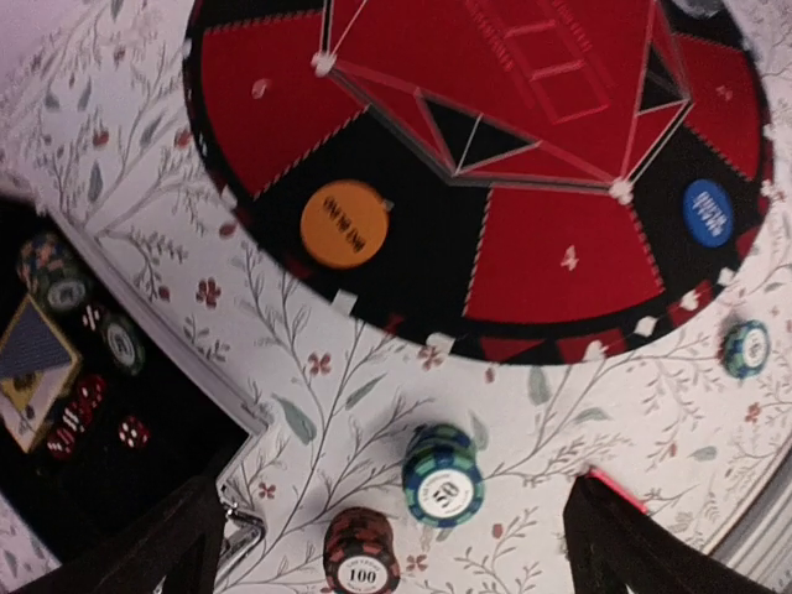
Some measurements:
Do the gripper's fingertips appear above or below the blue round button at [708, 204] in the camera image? below
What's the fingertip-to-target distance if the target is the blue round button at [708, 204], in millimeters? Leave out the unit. 286
